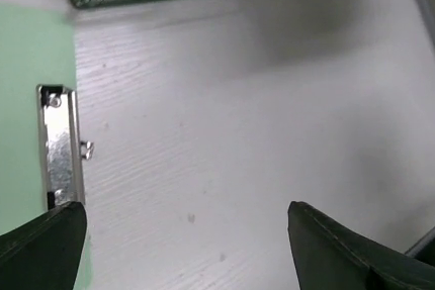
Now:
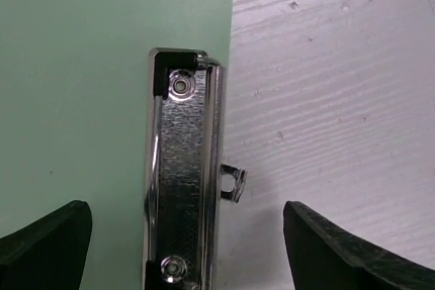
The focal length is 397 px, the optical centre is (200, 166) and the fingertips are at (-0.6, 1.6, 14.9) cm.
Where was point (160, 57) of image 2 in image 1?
[43, 87]
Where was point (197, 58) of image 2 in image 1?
[62, 88]
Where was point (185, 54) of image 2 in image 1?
[56, 86]
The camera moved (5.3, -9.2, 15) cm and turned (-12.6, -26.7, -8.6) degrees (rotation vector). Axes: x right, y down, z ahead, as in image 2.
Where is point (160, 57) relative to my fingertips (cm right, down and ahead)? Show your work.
Same point in image 1: (43, 87)
Lens distortion: small
Without the rotation = (43, 87) rotated by (12.6, 26.7, 8.6) degrees = (252, -12)
Disparity in x = 252 − 160 = 92 px
Pixels from centre = 252 − 200 = 52 px
Depth = (focal length × move right − pixels from centre × move ahead) / disparity = (397 × 5.3 − 52 × 15) / 92 = (2104.1 − 780) / 92 = 1324.1 / 92 = 14.4 cm
Right of the camera = (x − centre x) × depth / focal length = (160 − 200) × 14.4 / 397 = -1.5 cm
Down from the camera = (y − centre y) × depth / focal length = (57 − 166) × 14.4 / 397 = -4.0 cm
From the fingertips = (right, down, depth) − fingertips = (-1.5, -4.0, 14.4) − (-0.6, 1.6, 14.9) = (-0.9, -5.6, -0.5) cm
Between the fingers? no
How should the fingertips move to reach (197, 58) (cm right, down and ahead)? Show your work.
Same point in image 1: (62, 88)
Lens distortion: small
Without the rotation = (62, 88) rotated by (12.6, 26.7, 8.6) degrees = (270, -11)
Disparity in x = 270 − 197 = 73 px
Pixels from centre = 270 − 200 = 70 px
Depth = (focal length × move right − pixels from centre × move ahead) / disparity = (397 × 5.3 − 70 × 15) / 73 = (2104.1 − 1050) / 73 = 1054.1 / 73 = 14.4 cm
Right of the camera = (x − centre x) × depth / focal length = (197 − 200) × 14.4 / 397 = -0.1 cm
Down from the camera = (y − centre y) × depth / focal length = (58 − 166) × 14.4 / 397 = -3.9 cm
From the fingertips = (right, down, depth) − fingertips = (-0.1, -3.9, 14.4) − (-0.6, 1.6, 14.9) = (0.5, -5.5, -0.5) cm
Between the fingers? no
